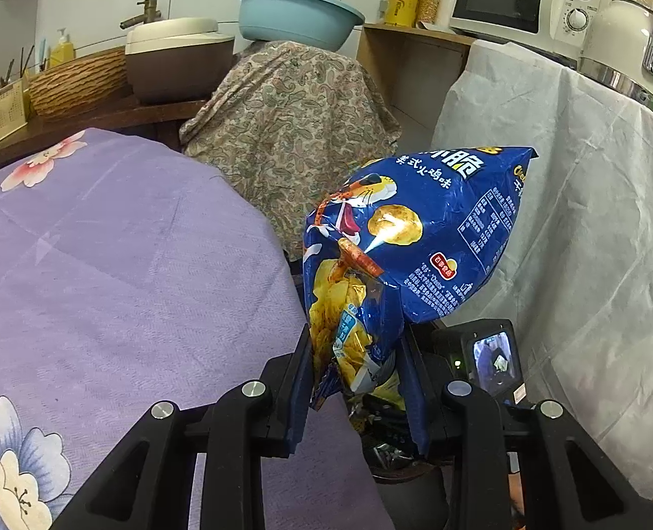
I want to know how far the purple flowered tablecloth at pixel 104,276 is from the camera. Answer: 18.6 centimetres
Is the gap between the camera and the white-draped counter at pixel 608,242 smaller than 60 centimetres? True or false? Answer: true
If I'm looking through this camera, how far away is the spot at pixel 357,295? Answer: 9.7 centimetres
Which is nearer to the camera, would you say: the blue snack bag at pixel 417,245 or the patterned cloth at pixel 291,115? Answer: the blue snack bag
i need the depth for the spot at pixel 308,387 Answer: 9.2 centimetres
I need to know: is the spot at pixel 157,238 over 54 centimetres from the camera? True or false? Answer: false
